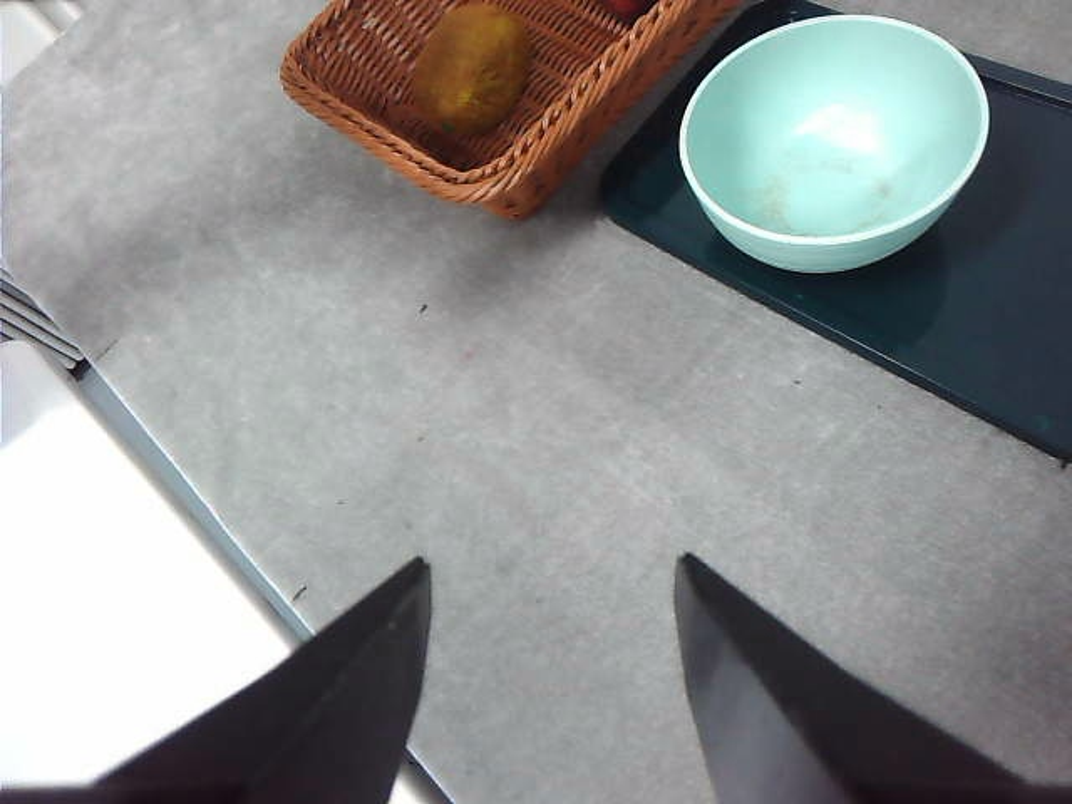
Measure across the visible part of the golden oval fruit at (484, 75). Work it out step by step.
Physical span ≈ 6.0 cm
Edges: (420, 50), (523, 90)
Apparent span = √((523 − 420)² + (90 − 50)²) = 110 px
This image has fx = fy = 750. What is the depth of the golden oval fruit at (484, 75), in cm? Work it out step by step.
Depth = focal length × physical span / apparent span = 750 × 6.0 / 110 = 40.9 cm
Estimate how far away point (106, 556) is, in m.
0.398
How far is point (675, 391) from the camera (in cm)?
34.9
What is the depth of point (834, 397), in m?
0.327
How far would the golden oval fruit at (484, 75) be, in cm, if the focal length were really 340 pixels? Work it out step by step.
Depth = focal length × physical span / apparent span = 340 × 6.0 / 110 = 18.5 cm
